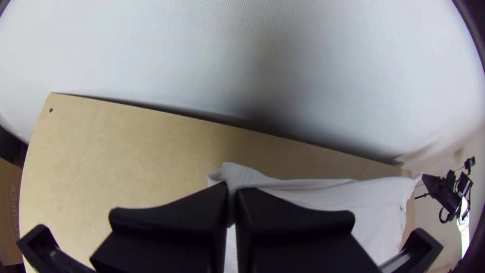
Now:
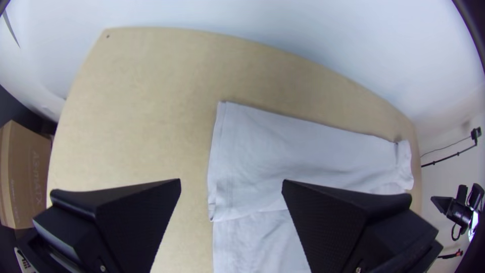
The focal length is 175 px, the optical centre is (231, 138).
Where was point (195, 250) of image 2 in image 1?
out of view
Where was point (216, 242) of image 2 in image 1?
out of view
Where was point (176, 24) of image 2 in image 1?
[142, 99]
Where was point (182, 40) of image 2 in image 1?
[150, 137]
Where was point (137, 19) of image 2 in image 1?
[85, 87]
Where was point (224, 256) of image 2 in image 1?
out of view
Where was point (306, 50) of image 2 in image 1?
[328, 133]
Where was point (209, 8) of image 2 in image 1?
[194, 81]
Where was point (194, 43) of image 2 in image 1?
[170, 145]
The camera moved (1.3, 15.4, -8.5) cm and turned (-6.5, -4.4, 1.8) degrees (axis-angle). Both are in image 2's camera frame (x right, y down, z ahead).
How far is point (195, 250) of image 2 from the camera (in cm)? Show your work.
In image 1: out of view, so can't triangulate
Depth by eye ≈ 18.3 cm
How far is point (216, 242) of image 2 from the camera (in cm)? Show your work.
In image 1: out of view, so can't triangulate
Depth by eye ≈ 19.2 cm
